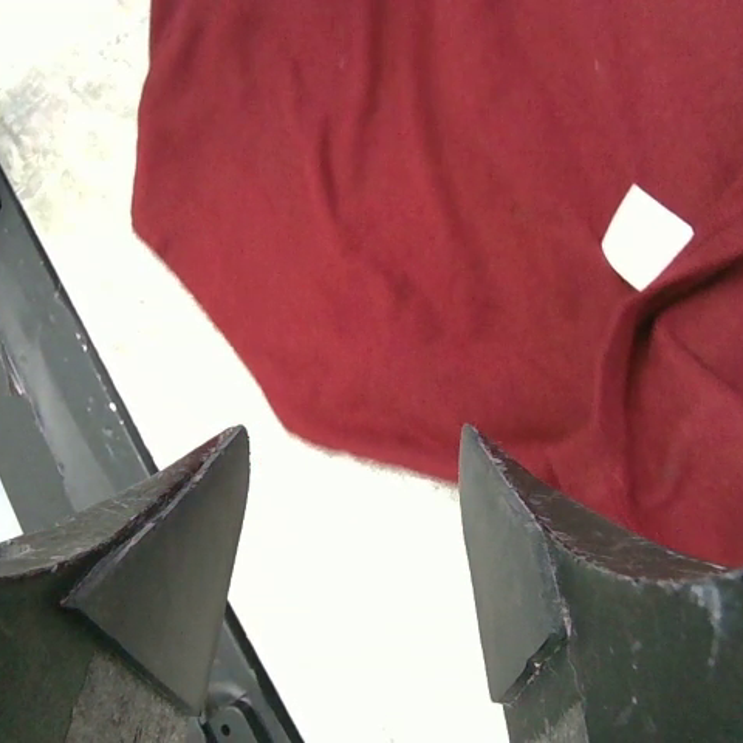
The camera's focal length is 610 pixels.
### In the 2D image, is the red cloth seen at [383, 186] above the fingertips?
Yes

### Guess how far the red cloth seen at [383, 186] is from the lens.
About 33.0 cm

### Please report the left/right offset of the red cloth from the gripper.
Right: 0.9 cm

